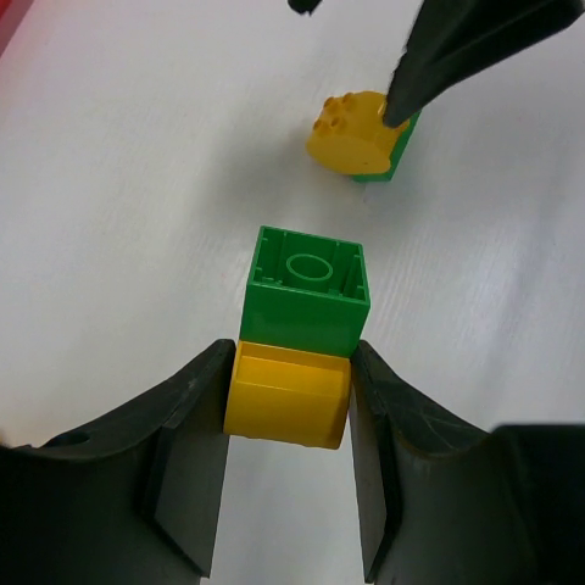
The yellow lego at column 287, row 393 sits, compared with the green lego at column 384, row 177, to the left in the photo.
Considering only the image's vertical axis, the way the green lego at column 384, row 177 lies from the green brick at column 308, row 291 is up.
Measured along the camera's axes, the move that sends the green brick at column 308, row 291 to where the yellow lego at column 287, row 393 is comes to 0.2 inches left, 1.1 inches down and 0.2 inches forward.
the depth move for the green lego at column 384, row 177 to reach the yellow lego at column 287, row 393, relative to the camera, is closer
